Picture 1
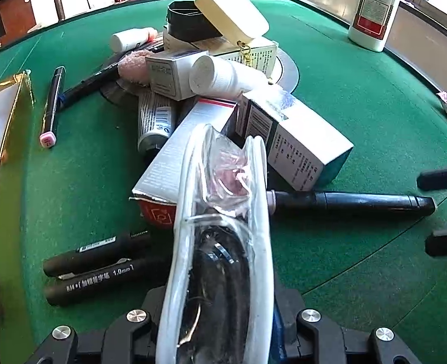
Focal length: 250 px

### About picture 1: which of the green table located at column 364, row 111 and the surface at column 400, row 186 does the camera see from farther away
the green table located at column 364, row 111

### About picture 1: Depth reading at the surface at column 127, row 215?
about 5.6 in

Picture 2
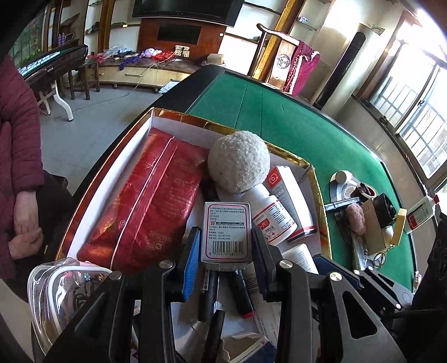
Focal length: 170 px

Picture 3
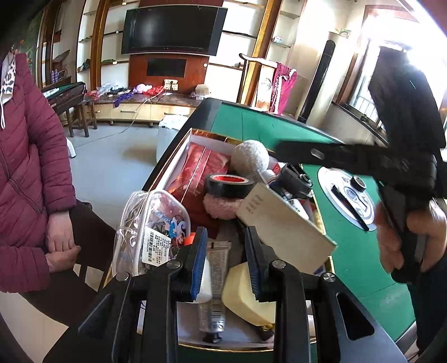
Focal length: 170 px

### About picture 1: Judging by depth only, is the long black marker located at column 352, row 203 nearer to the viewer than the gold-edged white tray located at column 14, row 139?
yes

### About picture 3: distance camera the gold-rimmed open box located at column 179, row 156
about 9.5 in

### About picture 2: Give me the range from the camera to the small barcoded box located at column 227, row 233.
about 4.3 in

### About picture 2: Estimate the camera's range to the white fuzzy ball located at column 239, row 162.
about 5.9 in

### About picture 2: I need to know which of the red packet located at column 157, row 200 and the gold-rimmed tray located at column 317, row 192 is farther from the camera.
the gold-rimmed tray

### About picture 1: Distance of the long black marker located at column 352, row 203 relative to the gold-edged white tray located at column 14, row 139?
about 11.3 in

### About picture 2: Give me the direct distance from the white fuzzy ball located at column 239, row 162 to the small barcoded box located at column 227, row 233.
about 2.7 in

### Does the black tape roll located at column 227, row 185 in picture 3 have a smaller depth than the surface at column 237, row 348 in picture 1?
no

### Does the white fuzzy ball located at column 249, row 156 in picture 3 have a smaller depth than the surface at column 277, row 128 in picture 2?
yes

